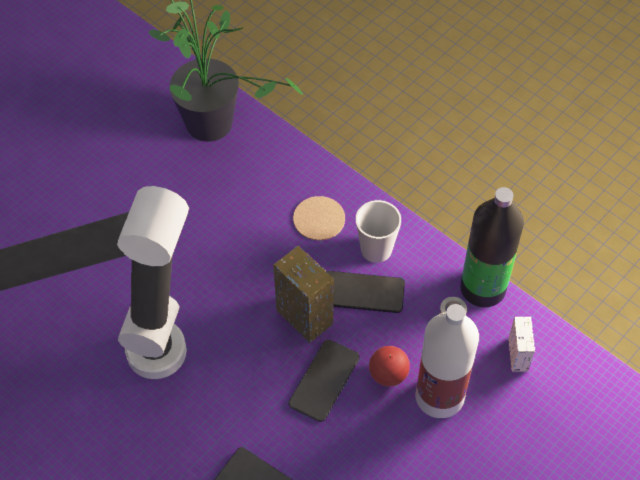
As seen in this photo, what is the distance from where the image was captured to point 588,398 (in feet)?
6.934

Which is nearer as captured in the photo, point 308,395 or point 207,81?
point 308,395

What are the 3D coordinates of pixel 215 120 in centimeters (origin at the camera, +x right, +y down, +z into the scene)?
(-20.9, -23.9, 234.9)

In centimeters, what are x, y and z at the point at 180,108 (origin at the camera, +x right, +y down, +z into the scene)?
(-27.7, -26.1, 233.3)

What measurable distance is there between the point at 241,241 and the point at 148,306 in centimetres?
39.1

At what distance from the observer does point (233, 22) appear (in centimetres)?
350.3

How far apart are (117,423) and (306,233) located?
519 millimetres

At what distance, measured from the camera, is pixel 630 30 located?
3.480 metres

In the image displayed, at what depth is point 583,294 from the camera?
3.002 metres

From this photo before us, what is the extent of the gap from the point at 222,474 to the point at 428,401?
379 mm

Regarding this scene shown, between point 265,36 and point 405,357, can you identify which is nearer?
point 405,357

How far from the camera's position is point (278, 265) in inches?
81.40

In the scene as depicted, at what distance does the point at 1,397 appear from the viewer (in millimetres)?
2120

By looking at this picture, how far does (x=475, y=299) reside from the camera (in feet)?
7.212

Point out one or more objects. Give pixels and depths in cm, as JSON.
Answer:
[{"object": "box", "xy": [304, 293], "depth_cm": 203.7}, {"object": "bottle", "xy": [446, 362], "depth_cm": 190.9}]

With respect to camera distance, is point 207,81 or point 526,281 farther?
point 526,281

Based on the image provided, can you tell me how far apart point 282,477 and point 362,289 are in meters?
0.402

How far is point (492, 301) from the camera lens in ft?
7.211
